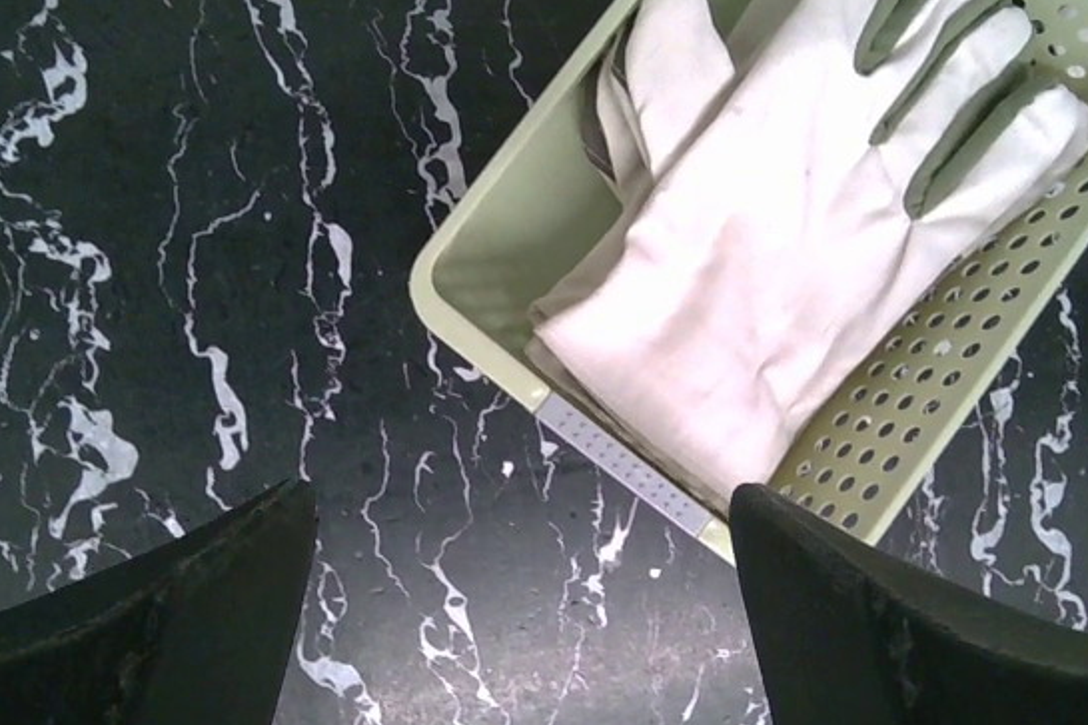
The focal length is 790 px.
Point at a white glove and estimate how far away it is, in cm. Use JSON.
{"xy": [791, 238], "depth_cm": 34.0}
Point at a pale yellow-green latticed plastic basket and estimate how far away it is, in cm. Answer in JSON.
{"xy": [538, 204], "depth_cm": 35.2}
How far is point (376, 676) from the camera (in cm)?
35.8
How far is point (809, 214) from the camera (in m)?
0.34
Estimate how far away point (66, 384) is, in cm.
32.2
